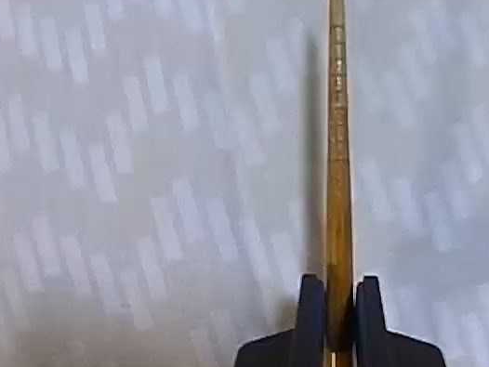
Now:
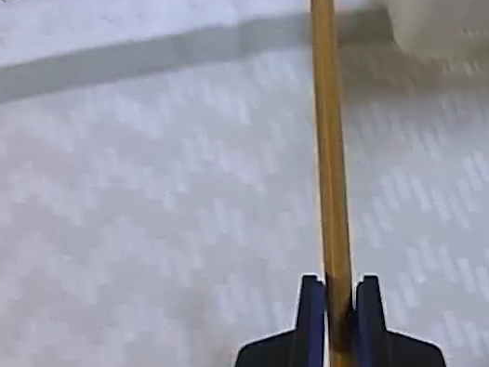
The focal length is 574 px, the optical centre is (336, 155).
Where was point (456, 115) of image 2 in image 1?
out of view
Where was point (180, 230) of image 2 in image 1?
[98, 112]
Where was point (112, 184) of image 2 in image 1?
[1, 51]
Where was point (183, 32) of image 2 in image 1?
out of view
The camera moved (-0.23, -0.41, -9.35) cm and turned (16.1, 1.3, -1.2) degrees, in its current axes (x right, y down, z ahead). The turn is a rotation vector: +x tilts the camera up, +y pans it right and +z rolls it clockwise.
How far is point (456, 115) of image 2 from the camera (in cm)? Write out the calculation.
Match in image 1: out of view, so can't triangulate
Estimated depth ≈ 27.8 cm
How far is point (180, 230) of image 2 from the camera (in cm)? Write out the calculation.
Match in image 1: (98, 112)
Lens distortion: too large to triangulate
Estimated depth ≈ 23.7 cm
